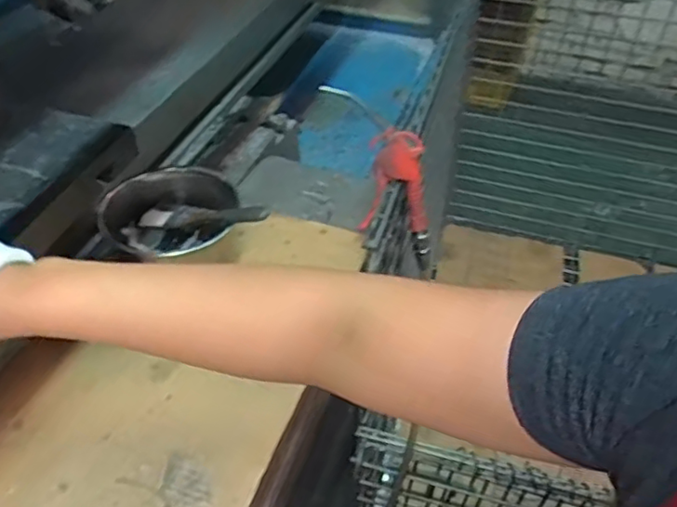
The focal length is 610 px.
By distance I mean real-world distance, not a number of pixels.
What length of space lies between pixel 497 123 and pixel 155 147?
945 millimetres

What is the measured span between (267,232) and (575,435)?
544 mm

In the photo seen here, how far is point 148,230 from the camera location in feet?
2.291

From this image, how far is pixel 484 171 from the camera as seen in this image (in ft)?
5.914

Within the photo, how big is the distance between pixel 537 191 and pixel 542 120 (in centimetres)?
27.8

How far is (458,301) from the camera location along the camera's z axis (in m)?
0.346

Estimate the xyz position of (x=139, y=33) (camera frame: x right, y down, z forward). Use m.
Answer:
(-0.364, -0.402, 1.122)

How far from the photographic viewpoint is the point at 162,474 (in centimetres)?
53.7

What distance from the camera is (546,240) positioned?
1902 millimetres

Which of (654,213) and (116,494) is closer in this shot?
(116,494)

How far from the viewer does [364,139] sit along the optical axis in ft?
3.792

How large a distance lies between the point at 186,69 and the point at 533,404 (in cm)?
110.2

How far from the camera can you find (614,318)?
0.886 ft

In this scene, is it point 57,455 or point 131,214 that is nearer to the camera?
point 57,455

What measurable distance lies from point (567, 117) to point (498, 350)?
57.21 inches

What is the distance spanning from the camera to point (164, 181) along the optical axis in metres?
0.724

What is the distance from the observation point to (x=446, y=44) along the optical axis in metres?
1.442

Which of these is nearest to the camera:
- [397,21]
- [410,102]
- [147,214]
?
[147,214]

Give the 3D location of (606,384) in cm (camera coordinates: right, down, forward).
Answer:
(11.4, 5.6, 26.2)

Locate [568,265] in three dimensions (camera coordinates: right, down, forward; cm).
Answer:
(70.4, 3.6, 187.9)

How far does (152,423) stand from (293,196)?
0.381 m

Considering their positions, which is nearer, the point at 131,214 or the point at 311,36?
the point at 131,214

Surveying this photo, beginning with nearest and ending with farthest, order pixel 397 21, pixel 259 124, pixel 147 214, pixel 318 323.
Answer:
pixel 318 323 → pixel 147 214 → pixel 259 124 → pixel 397 21
